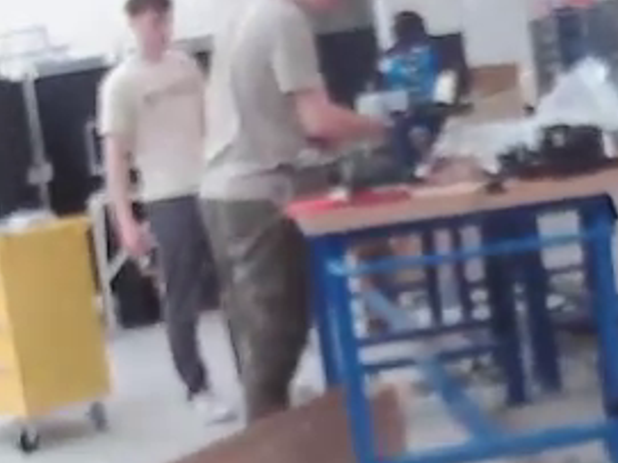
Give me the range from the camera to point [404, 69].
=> 409.9 cm
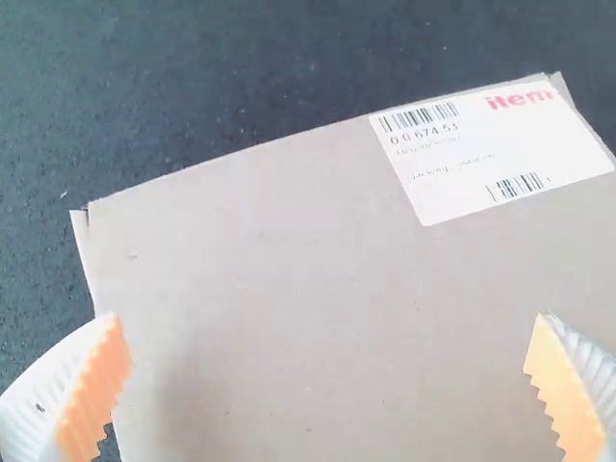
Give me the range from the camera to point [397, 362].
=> 13.6 cm
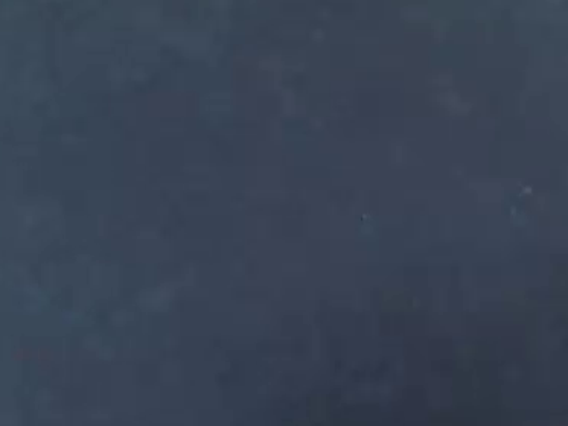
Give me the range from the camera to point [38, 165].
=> 45.3 cm
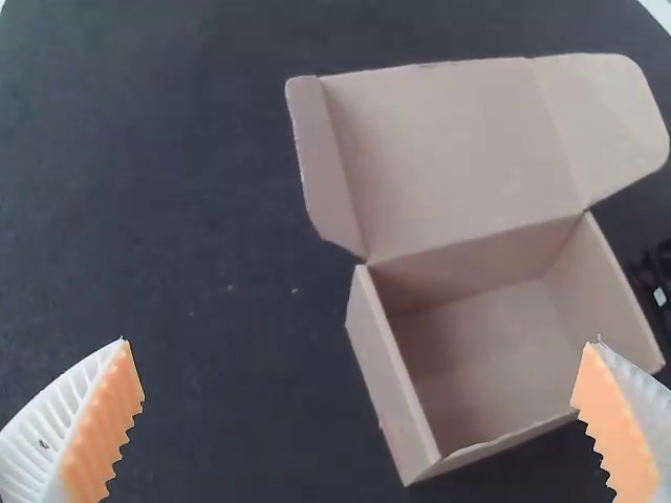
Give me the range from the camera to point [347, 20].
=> 61.6 cm
